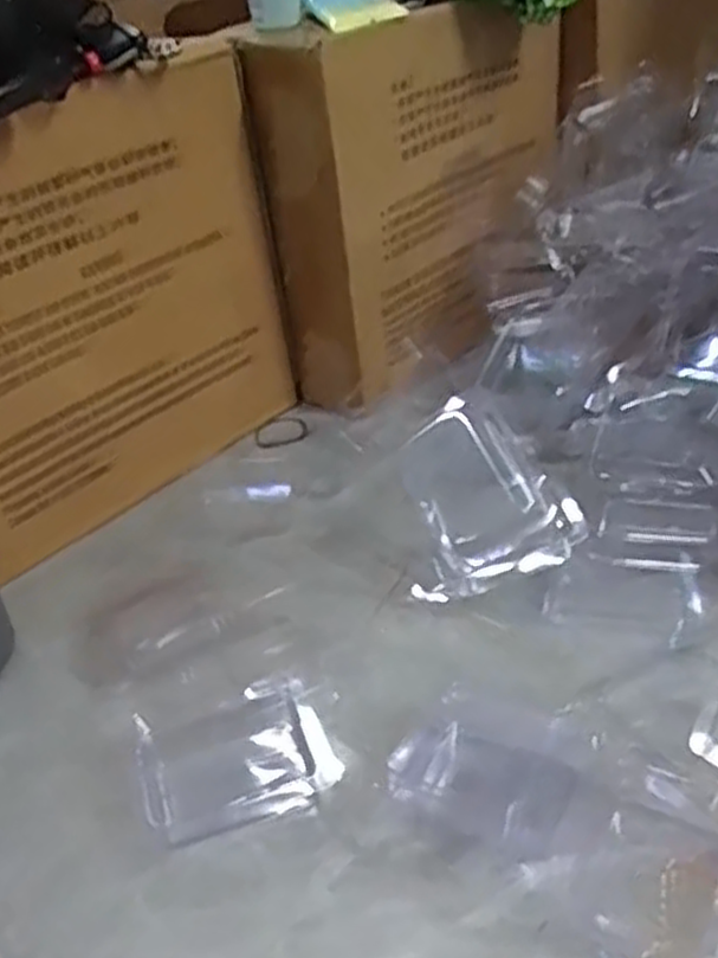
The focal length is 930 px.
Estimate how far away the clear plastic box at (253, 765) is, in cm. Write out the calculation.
Endpoints: (145, 809), (341, 759)
True size ≈ 9.9 cm
Apparent size = √((341 − 145)² + (809 − 759)²) = 202 px
Depth = focal length × true size ÷ apparent size = 930 × 9.9 ÷ 202 = 45.6 cm
